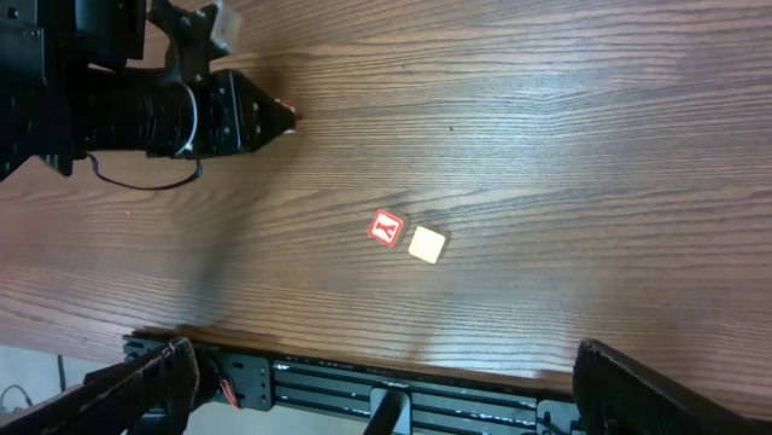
Query: Forward distance along the gripper's axis, fingertips to the cream block located at <425, 245>?
Result: 27.3 cm
Query: Forward distance along the gripper's axis, fingertips to the red-K block located at <386, 227>?
Result: 29.2 cm
Query: Is my end effector aligned on the red-K block located at <386, 227> inside 5 cm? Write 1 for yes and 0 for no.
Result: 0
Query: Lateral shift needed to align the end effector with the cream block located at <425, 245>?
Result: 4.1 cm right
